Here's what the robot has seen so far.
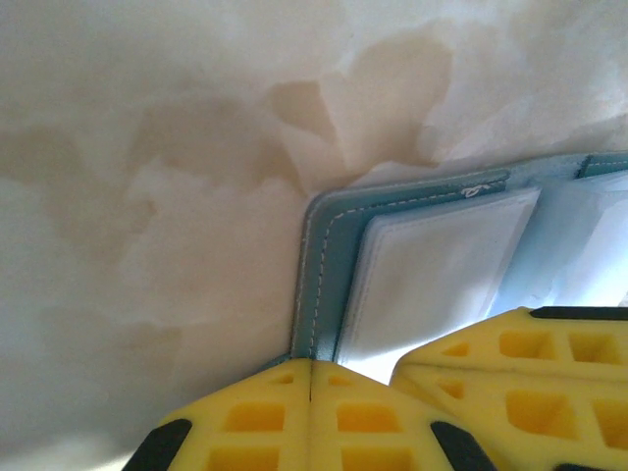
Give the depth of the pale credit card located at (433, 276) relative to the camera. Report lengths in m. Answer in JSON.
{"answer_m": 0.095}
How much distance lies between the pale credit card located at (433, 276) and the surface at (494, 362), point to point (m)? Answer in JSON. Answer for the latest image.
{"answer_m": 0.024}
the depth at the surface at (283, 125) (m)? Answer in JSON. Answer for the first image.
{"answer_m": 0.061}
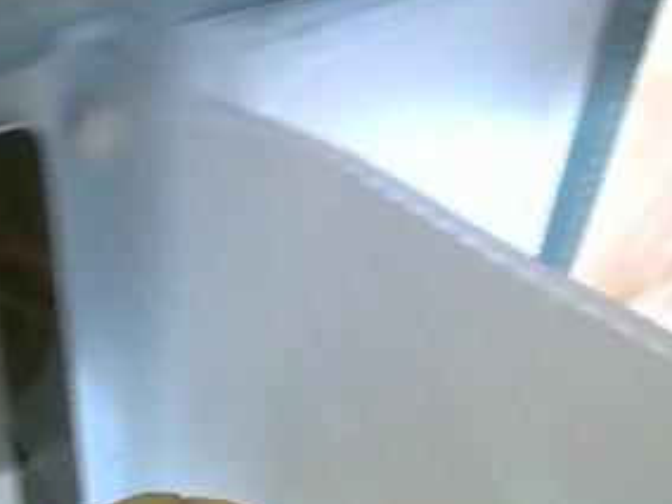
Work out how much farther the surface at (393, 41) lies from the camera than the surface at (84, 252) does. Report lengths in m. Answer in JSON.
{"answer_m": 0.021}
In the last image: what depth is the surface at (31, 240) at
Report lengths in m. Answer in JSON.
{"answer_m": 0.083}
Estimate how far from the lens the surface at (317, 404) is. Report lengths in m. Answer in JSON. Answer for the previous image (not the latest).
{"answer_m": 0.069}
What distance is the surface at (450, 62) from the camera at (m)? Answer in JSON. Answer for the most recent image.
{"answer_m": 0.120}
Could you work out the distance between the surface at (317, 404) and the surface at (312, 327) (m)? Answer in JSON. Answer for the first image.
{"answer_m": 0.020}
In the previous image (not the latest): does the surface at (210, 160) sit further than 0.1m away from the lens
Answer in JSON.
{"answer": false}
